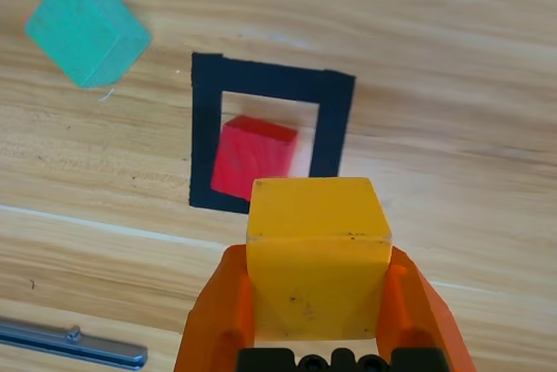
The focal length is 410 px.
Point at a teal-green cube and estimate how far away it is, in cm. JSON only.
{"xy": [81, 23], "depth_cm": 21.5}
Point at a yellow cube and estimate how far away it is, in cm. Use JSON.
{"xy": [318, 232], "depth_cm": 11.8}
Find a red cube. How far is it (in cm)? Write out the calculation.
Location: (255, 149)
Opposite edges: (218, 151), (288, 168)
Size in pixels = √((288 − 218)² + (168 − 151)²) = 72 px
Physical size ≈ 4.1 cm
Depth = focal length × physical size ÷ size in pixels = 410 × 4.1 ÷ 72 = 23.3 cm
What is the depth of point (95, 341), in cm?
35.9
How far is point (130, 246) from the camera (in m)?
0.318
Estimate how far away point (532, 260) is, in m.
0.283
